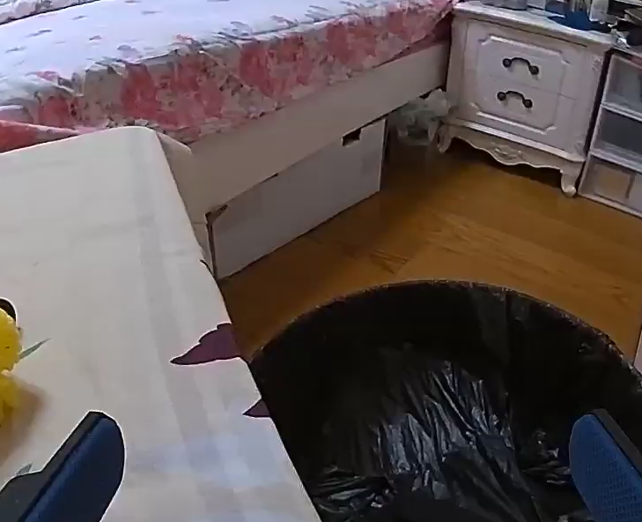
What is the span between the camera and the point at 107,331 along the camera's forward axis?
0.252 metres

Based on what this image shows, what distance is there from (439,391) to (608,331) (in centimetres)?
97.4

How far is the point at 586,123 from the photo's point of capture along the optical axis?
155.9cm

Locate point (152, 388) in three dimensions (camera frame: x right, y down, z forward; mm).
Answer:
(-74, 55, 225)

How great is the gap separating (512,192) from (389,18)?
70.9cm

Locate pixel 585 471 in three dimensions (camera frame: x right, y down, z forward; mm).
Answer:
(54, 43, 97)

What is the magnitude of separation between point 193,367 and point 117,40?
2.700 ft

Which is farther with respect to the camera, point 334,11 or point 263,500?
point 334,11

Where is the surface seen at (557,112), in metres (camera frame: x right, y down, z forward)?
(0.758, -0.482, 1.590)

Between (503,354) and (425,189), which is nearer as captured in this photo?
(503,354)

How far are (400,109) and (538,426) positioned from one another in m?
1.449

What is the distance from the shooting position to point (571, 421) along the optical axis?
0.359 metres

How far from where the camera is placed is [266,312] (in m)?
1.219

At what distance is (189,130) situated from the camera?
947mm

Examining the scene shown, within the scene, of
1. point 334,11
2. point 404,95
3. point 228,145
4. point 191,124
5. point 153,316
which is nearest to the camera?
point 153,316

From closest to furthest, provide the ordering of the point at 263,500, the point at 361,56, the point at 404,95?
the point at 263,500, the point at 361,56, the point at 404,95

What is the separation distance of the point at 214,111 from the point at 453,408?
772 millimetres

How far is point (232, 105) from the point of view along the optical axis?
3.330 feet

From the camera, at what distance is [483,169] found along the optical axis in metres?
1.819

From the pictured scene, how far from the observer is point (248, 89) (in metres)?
1.032

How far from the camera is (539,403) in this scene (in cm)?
37.6

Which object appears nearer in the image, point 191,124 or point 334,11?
point 191,124

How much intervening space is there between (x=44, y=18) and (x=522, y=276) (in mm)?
1405
